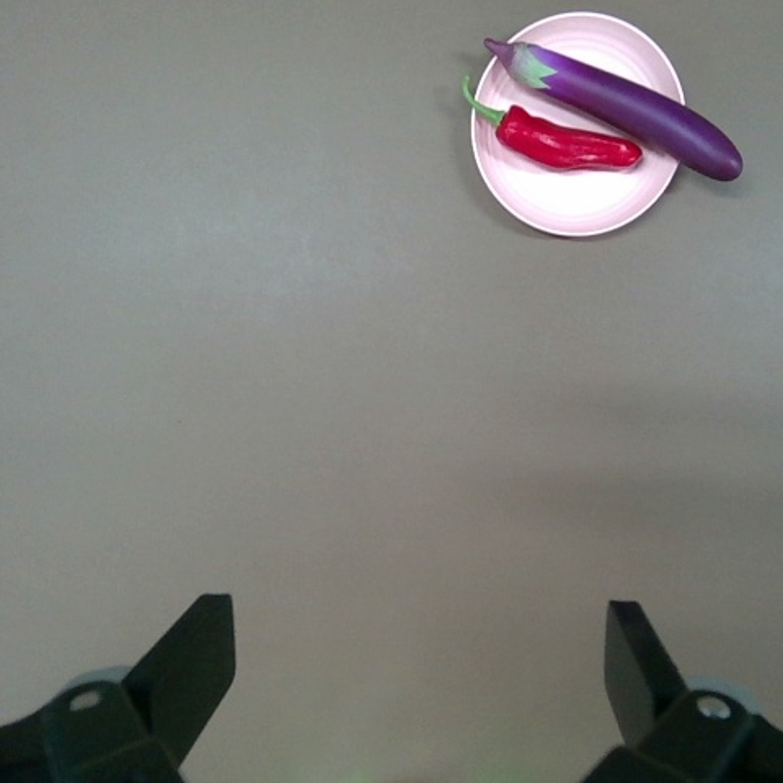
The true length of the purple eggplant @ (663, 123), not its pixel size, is 25.0cm.
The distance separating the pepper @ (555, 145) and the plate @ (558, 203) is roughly 5.6cm.
